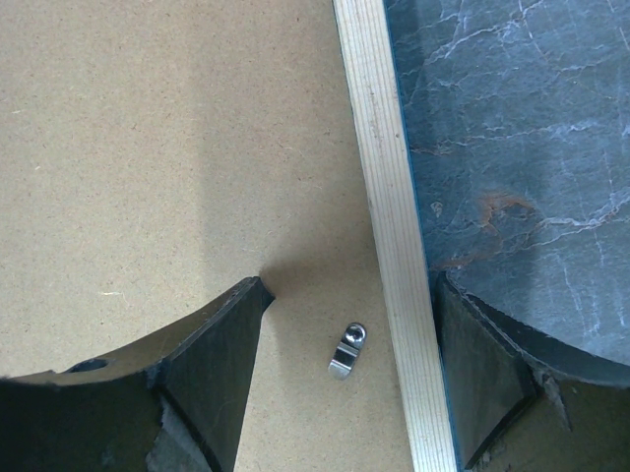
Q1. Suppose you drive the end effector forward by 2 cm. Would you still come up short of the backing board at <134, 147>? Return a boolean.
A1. true

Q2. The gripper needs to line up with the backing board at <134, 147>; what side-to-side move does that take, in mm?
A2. left: 77 mm

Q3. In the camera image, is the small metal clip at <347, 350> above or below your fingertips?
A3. below

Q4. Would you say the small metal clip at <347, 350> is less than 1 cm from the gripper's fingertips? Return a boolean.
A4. false

